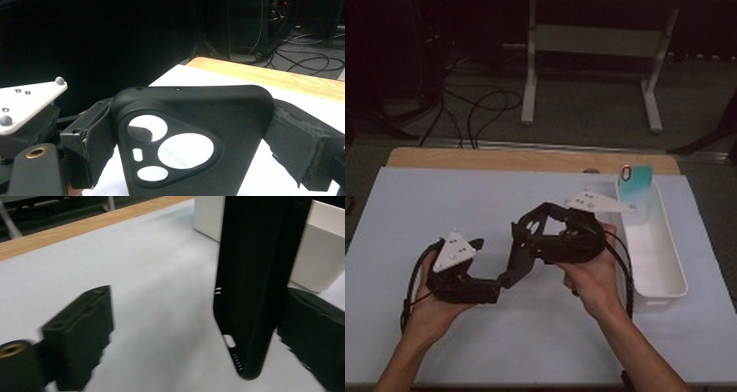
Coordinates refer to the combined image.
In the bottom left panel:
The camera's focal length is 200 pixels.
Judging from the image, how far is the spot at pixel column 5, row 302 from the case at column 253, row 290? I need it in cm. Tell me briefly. About 30.1 centimetres, straight-line.
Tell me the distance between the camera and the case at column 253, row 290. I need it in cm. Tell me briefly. That's 9.2 centimetres.
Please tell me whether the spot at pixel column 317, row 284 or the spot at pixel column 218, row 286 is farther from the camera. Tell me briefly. My answer is the spot at pixel column 317, row 284.
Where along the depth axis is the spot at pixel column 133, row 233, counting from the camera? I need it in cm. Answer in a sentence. The camera is 39.5 centimetres from the spot at pixel column 133, row 233.
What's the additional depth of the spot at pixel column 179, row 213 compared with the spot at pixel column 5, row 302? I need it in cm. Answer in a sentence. The spot at pixel column 179, row 213 sits 21.0 centimetres further back.
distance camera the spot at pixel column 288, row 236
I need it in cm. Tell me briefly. I'd say 6.8 centimetres.
